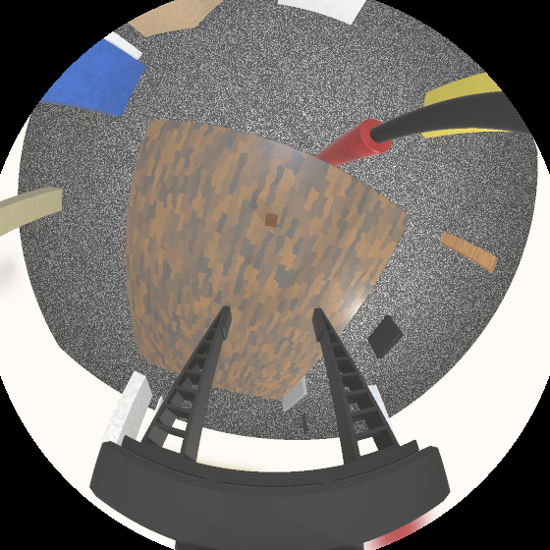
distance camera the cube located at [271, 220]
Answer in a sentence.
Relative to the camera, the cube located at [271, 220] sits at a depth of 14.8 inches.
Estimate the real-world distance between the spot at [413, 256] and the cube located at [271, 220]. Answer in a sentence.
As the crow flies, the spot at [413, 256] to the cube located at [271, 220] is 50.4 inches.
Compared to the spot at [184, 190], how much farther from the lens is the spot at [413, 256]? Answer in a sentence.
Behind the spot at [184, 190], at a greater camera distance, sits the spot at [413, 256], by 29.0 inches.
